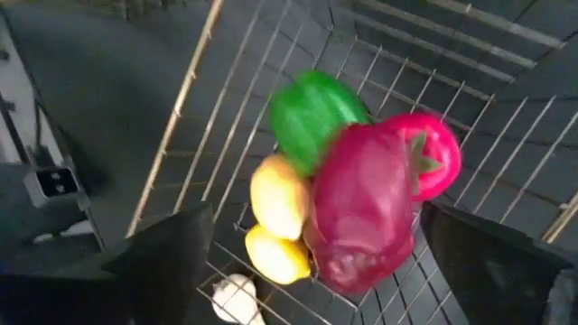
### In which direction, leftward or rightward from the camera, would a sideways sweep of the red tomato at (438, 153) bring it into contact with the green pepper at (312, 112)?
Leftward

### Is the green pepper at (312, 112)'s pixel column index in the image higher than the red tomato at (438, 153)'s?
No

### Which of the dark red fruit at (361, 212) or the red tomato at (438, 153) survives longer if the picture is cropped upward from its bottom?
The red tomato

